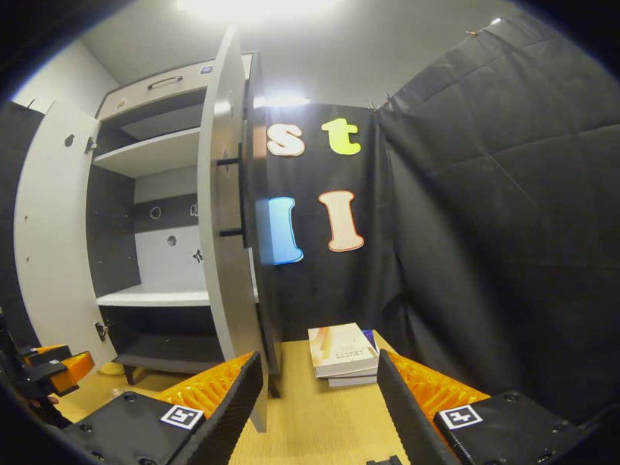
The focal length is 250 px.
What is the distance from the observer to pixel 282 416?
1.352 feet

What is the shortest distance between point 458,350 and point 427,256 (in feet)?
1.480

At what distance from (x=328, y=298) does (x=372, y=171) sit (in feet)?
2.383

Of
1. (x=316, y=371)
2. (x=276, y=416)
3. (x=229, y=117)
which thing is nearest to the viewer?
(x=229, y=117)

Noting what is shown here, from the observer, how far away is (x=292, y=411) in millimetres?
430

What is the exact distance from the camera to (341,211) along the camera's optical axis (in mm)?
1061

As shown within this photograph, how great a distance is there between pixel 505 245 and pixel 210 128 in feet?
2.602

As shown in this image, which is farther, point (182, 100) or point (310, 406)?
point (182, 100)

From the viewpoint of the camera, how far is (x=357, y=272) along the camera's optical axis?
1.040m

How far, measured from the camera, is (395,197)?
1.082 metres

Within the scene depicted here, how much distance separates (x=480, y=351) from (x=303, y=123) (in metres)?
1.385

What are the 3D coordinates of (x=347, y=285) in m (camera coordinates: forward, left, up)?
(1.021, -0.162, -0.261)

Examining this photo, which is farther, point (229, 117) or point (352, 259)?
point (352, 259)

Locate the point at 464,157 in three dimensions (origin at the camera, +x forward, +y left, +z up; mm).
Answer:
(682, -530, 312)

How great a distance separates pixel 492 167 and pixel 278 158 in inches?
34.00

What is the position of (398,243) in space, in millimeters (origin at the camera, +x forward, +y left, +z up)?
(1045, -398, -50)

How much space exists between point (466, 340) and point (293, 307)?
707mm

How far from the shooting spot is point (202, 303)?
0.480 metres

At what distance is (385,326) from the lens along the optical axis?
1031 millimetres

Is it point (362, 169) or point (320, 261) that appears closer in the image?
point (320, 261)

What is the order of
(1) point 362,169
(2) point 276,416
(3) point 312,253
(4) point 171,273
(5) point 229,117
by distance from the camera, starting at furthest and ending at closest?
(1) point 362,169 > (3) point 312,253 > (4) point 171,273 > (2) point 276,416 > (5) point 229,117

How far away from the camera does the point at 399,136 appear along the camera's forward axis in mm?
1040

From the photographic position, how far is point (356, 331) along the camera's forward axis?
0.706 metres
